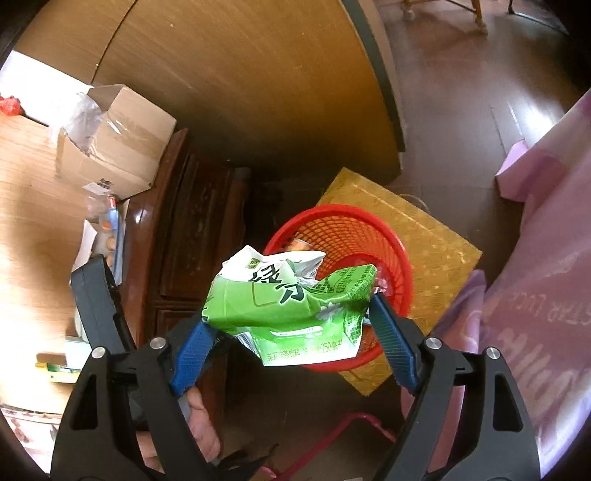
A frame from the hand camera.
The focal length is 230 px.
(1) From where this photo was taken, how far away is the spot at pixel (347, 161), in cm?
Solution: Around 59.4 cm.
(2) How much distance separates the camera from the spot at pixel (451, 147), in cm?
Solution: Roughly 52.7 cm.
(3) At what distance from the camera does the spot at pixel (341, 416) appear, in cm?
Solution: About 50.8 cm from the camera.
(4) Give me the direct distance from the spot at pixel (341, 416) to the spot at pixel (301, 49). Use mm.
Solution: Roughly 865 mm in a straight line.
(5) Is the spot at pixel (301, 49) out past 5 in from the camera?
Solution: Yes
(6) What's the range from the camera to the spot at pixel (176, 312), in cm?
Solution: 42.5 cm, roughly.
